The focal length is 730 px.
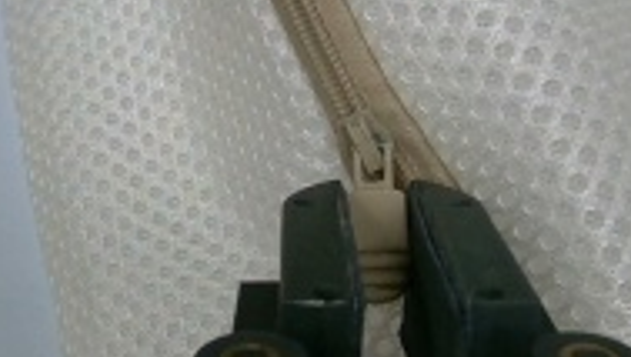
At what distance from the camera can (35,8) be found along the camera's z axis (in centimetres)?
15.0

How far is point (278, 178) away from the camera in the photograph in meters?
0.111

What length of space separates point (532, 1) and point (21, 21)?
101 millimetres

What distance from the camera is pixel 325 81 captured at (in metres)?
0.103

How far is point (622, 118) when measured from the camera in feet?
0.409

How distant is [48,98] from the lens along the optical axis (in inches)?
5.72

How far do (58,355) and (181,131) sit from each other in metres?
0.051

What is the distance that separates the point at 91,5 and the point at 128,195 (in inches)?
1.80

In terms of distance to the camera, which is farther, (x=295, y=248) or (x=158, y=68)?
(x=158, y=68)

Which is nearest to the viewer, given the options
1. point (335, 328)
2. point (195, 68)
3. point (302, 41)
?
point (335, 328)

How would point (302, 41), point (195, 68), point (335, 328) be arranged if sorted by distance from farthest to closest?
1. point (195, 68)
2. point (302, 41)
3. point (335, 328)

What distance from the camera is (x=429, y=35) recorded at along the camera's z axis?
10.7cm

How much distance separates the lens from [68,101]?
144 millimetres

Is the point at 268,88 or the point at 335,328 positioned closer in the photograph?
the point at 335,328

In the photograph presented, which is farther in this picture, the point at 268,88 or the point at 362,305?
the point at 268,88

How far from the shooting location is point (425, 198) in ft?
0.307

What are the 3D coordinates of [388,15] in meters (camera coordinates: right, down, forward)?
(0.011, -0.024, 0.106)

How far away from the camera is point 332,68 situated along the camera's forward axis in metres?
0.104

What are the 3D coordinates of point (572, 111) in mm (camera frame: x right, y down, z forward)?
(39, -10, 111)

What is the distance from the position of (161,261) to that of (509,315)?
63mm

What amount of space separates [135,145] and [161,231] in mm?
19

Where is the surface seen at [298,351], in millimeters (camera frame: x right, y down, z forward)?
(-2, 17, 71)
